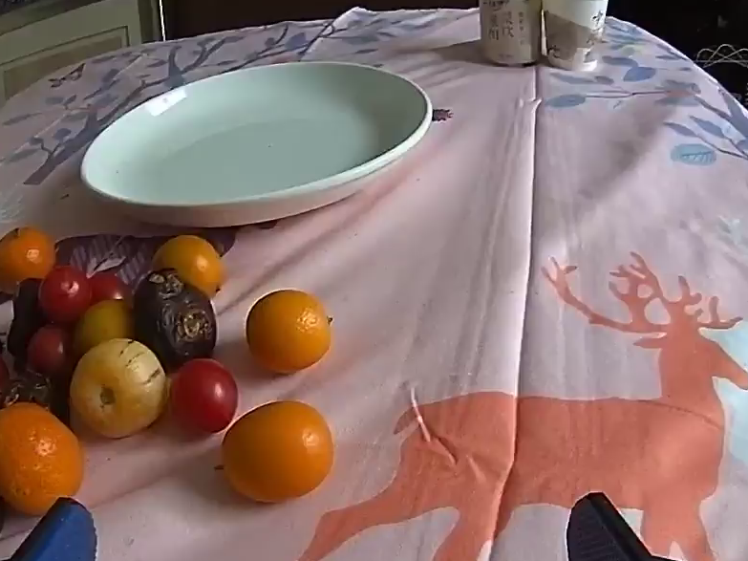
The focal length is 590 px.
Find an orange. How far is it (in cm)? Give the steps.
Location: (280, 450)
Edge pixels: (223, 462), (332, 440)
Apparent size = sqrt((332 - 223)**2 + (462 - 440)**2) = 111 px
Actual size ~ 4.0 cm
Distance = focal length * actual size / apparent size = 590 * 4.0 / 111 = 21.3 cm
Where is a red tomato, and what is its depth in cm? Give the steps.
Location: (205, 394)
Edge pixels: (203, 358), (203, 432)
Apparent size = 432 - 358 = 74 px
Actual size ~ 3.0 cm
Distance = focal length * actual size / apparent size = 590 * 3.0 / 74 = 23.9 cm
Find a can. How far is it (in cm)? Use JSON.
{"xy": [508, 1], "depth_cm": 48.9}
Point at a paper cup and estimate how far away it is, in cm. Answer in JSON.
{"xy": [571, 6], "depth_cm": 46.5}
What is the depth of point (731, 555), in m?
0.164
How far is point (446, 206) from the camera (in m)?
0.351
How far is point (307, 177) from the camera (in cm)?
38.7
